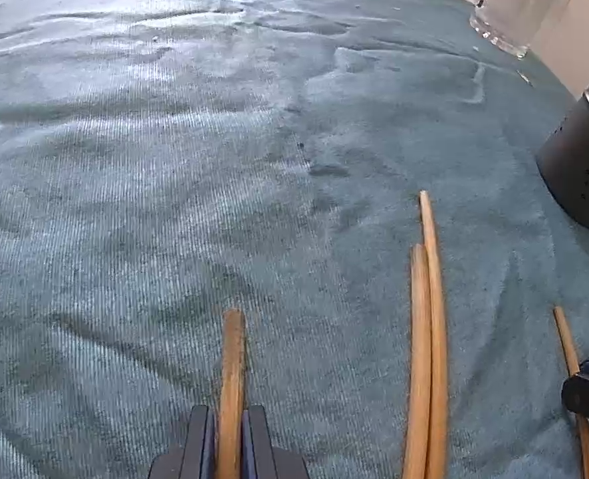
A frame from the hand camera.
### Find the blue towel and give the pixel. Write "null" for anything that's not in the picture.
(100, 201)

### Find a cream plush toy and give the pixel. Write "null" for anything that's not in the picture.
null

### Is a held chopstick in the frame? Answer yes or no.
yes

